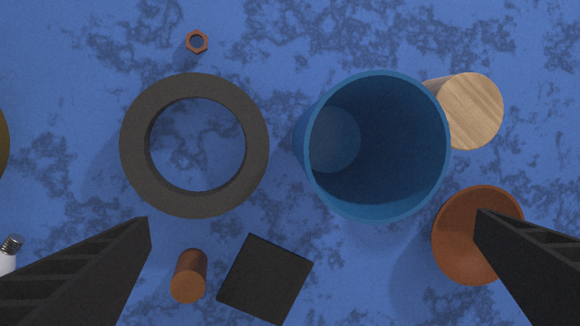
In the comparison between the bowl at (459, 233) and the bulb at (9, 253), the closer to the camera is the bulb.
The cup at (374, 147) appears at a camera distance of 31.8 cm.
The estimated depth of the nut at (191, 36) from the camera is 30.8 cm.
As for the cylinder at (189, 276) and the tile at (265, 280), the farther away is the tile.
